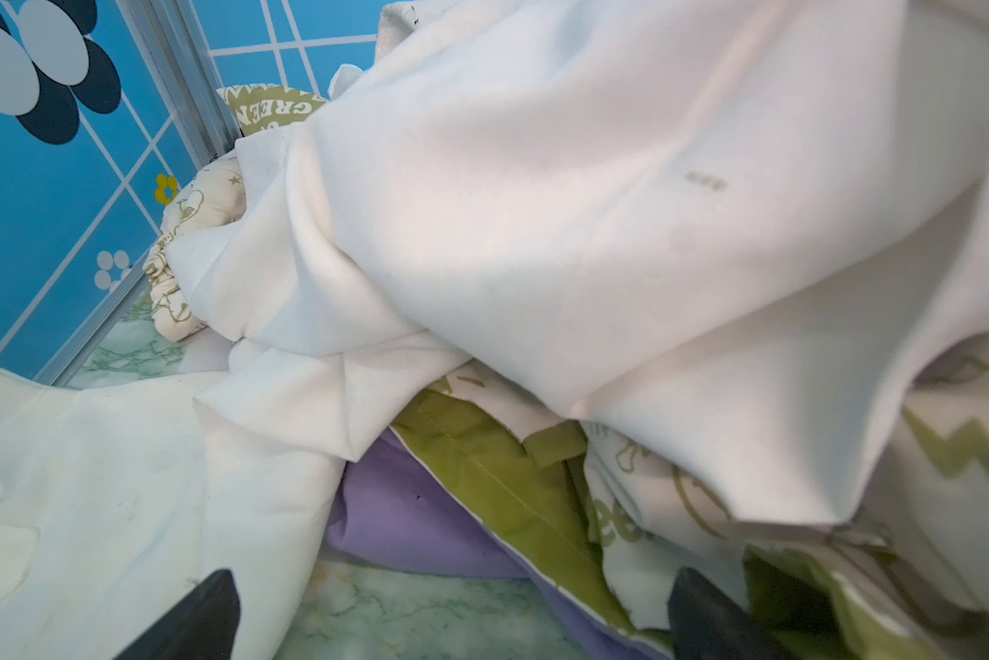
[request] Does the cream cloth @ (951,462) appear to the left or to the right of the white cloth @ (610,176) in the frame?
[reply] right
[request] Is the gripper pointing at the lavender cloth @ (407,517) with an error of at most 50 mm? (Y/N)
[reply] Y
[request] in the photo, does the white cloth @ (610,176) have to go down or up to get to the lavender cloth @ (407,517)?
[reply] down
[request] Along the camera's depth axis, is the lavender cloth @ (407,517) closer or farther than the white cloth @ (610,176)?
[reply] farther
[request] Which direction in the image, down or up, should the white cloth @ (610,176) be moved toward the cream cloth @ (951,462)?
[reply] down
[request] which direction in depth does the cream cloth @ (951,462) travel to get to the lavender cloth @ (407,517): farther from the camera or closer to it?
[reply] farther
